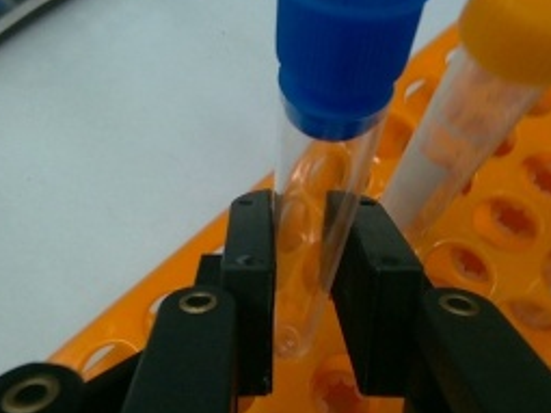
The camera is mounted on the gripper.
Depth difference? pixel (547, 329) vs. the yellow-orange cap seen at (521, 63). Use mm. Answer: roughly 58mm
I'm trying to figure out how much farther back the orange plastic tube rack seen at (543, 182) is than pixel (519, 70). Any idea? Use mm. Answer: roughly 80mm
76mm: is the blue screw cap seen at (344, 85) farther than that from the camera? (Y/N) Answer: N
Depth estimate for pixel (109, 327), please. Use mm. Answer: roughly 131mm
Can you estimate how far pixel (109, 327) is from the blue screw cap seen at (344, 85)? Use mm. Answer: roughly 112mm
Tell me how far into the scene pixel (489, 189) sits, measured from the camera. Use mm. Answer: roughly 144mm
